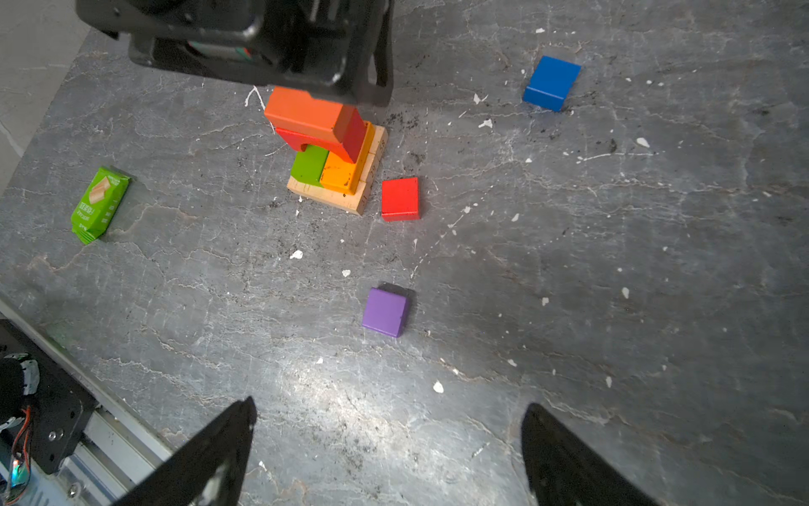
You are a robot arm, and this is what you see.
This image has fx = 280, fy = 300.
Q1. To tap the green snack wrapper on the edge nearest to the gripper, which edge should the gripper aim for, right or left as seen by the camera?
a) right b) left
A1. a

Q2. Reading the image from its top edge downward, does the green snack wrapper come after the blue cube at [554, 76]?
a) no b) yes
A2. b

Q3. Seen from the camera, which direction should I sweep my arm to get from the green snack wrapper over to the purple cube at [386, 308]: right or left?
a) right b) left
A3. a

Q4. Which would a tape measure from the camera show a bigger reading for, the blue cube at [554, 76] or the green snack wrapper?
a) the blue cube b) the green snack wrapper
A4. b

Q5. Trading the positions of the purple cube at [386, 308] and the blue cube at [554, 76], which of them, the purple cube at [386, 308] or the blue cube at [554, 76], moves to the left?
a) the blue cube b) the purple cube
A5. a

